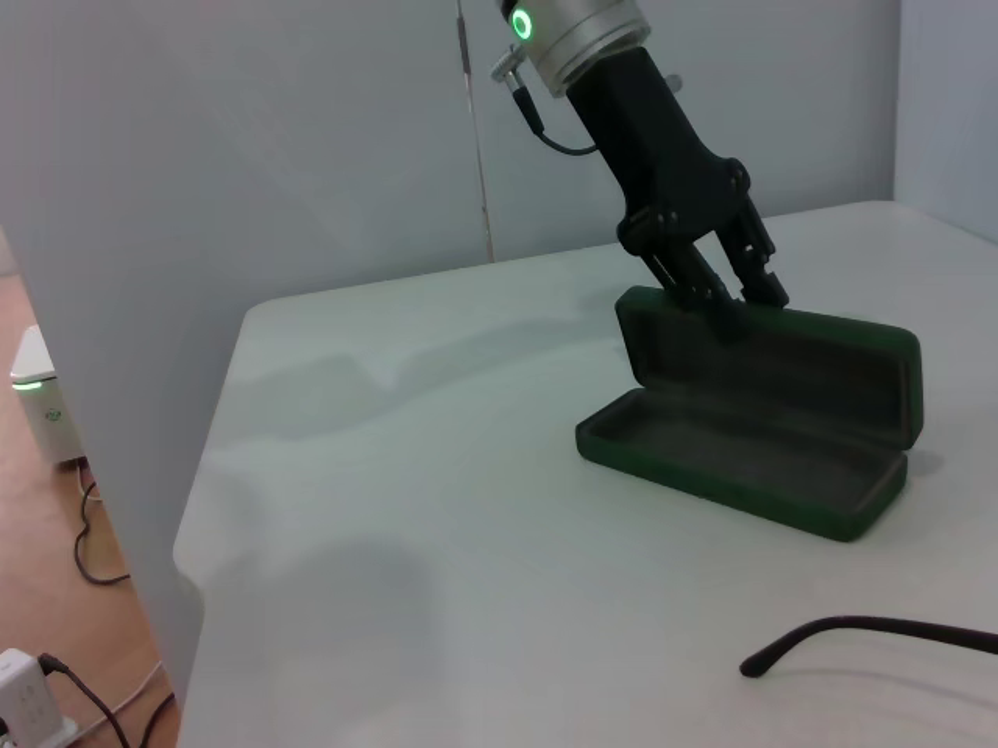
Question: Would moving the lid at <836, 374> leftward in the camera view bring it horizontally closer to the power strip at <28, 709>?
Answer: yes

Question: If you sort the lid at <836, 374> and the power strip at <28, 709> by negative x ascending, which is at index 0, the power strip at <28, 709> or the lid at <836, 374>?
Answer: the lid

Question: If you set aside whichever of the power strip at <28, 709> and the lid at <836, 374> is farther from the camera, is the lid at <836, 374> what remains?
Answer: yes

